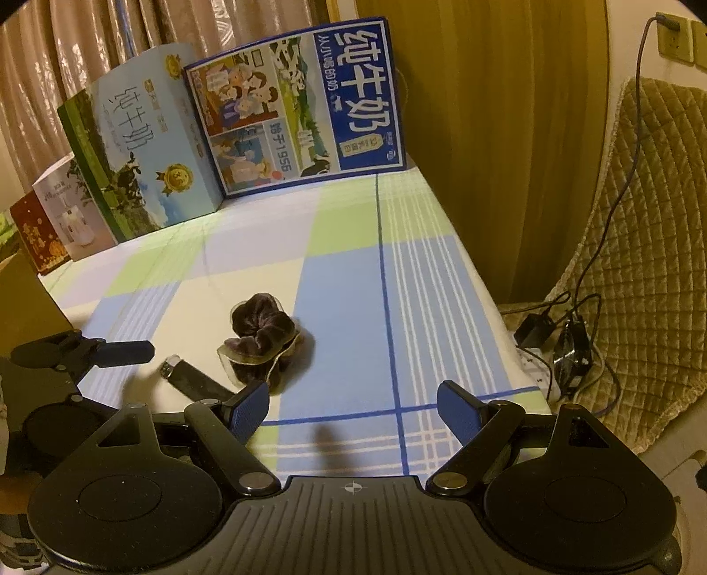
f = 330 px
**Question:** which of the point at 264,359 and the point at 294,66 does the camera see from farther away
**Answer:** The point at 294,66.

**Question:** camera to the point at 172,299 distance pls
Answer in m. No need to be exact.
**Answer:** 0.31 meters.

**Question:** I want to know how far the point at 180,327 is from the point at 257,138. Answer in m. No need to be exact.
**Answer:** 0.29 meters.

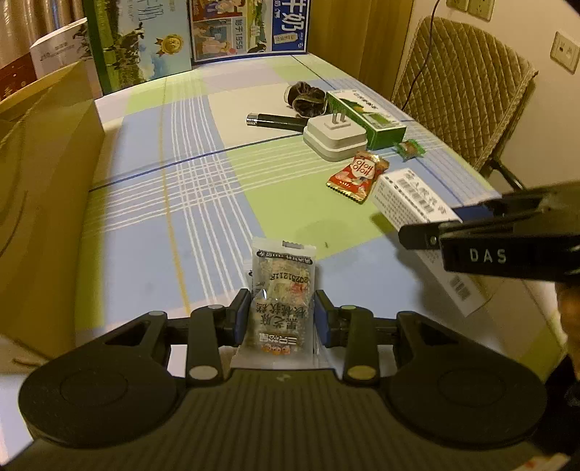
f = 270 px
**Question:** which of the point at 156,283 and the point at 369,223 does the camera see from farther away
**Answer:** The point at 369,223.

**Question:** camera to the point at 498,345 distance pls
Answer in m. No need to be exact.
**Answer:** 0.16 meters.

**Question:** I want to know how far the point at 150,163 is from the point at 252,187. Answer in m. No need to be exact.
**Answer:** 0.13 meters.

